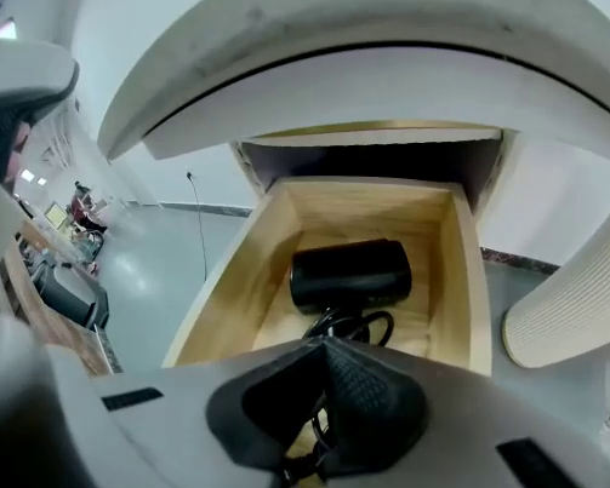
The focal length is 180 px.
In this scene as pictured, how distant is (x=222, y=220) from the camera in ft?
4.42

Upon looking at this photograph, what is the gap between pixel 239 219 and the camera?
1.30 m

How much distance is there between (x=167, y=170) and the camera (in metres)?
1.23

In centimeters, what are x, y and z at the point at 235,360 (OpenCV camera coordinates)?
(-3.2, 5.2, 7.2)

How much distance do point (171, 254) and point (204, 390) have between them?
1625mm

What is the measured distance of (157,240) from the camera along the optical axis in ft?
4.88

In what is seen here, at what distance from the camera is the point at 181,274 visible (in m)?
1.15

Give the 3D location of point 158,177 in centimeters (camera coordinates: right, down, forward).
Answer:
(-133.9, -59.7, 138.2)

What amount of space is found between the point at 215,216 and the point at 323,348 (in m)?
1.54

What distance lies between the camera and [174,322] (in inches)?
36.85

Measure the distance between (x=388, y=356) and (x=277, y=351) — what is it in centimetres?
5.4

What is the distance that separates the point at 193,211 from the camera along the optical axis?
1.56 meters

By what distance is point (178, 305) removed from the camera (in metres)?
1.00

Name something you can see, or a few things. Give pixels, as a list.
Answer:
- drawer (480, 296)
- hair dryer (351, 273)
